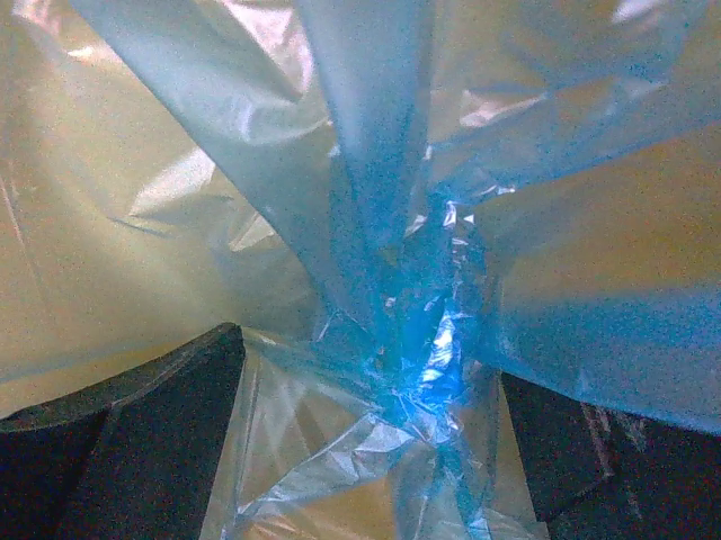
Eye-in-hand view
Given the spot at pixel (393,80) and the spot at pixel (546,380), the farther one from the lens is the spot at pixel (393,80).
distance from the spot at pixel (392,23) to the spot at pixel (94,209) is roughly 12.3 cm
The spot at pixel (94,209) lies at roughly 14.8 cm from the camera.
